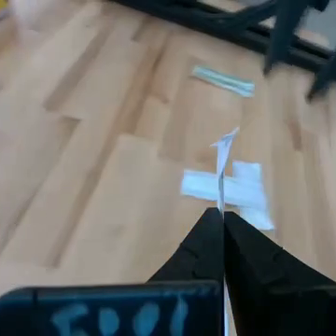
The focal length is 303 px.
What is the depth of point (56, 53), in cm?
37.4
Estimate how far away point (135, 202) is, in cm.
27.8
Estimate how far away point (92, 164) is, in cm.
29.0
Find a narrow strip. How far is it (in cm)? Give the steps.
Position in the image: (223, 79)
Opposite edges: (193, 72), (253, 91)
Apparent span = √((253 − 193)² + (91 − 72)²) = 63 px
True span ≈ 9.3 cm
Distance from the camera = focal length × true span / apparent span = 303 × 9.3 / 63 = 44.7 cm
